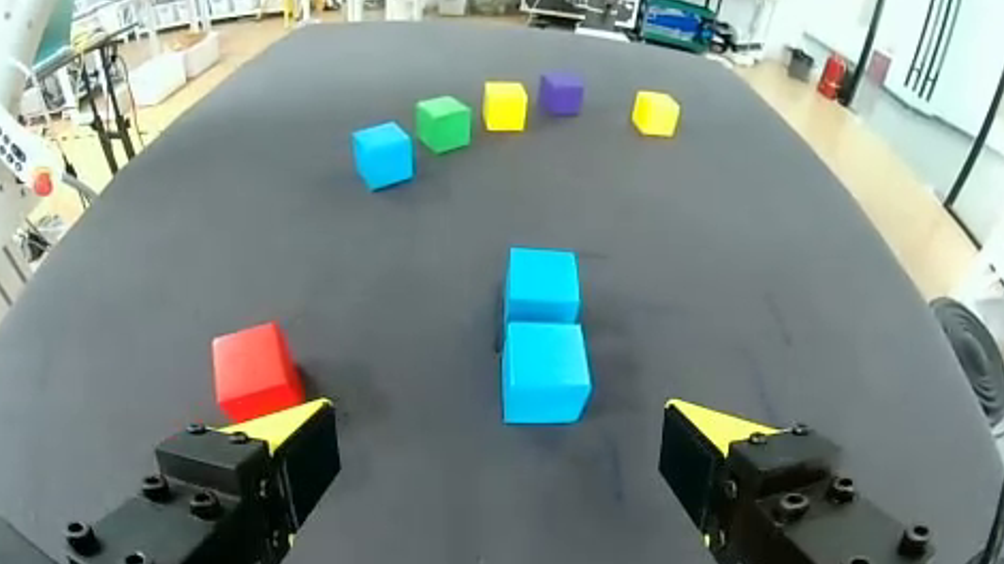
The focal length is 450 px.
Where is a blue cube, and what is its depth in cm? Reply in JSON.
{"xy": [547, 381], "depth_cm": 15.7}
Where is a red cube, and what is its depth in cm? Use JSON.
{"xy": [257, 381], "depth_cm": 13.8}
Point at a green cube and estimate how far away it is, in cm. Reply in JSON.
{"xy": [443, 116], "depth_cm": 30.7}
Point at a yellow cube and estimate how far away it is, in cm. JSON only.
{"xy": [656, 114], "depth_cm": 37.2}
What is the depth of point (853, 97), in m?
3.341
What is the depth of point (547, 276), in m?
0.196
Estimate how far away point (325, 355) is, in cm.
18.5
